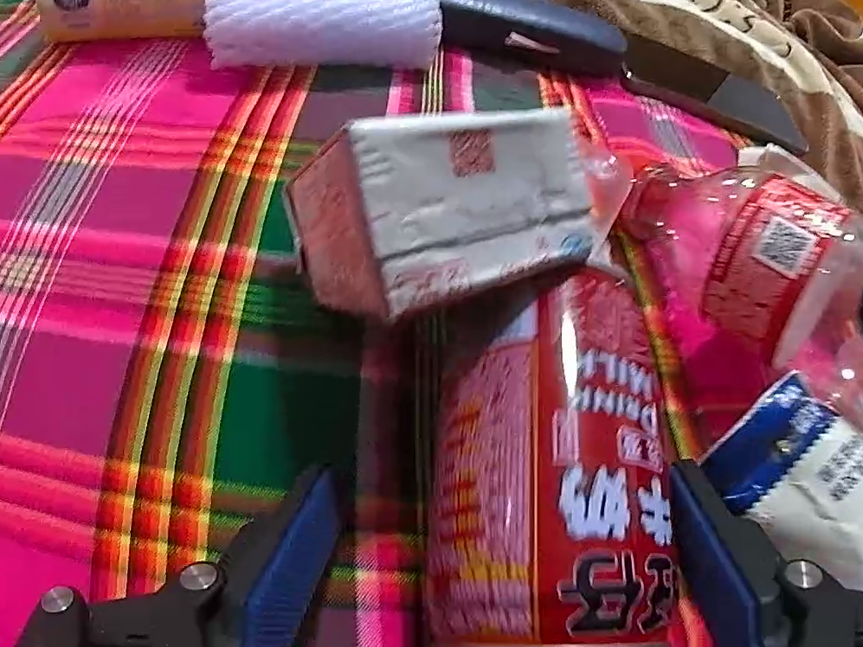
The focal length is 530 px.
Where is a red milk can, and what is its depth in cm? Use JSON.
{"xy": [555, 473], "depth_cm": 9.0}
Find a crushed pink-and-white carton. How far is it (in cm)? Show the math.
Position in the image: (442, 208)
Endpoints: (416, 117), (465, 296)
Apparent size = √((465 − 416)² + (296 − 117)²) = 186 px
Physical size ≈ 3.5 cm
Distance = focal length × physical size ÷ apparent size = 530 × 3.5 ÷ 186 = 10.0 cm
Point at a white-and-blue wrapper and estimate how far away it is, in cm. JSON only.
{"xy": [822, 483], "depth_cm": 10.5}
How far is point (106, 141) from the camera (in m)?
0.156
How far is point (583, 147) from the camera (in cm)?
16.2
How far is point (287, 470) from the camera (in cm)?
12.0
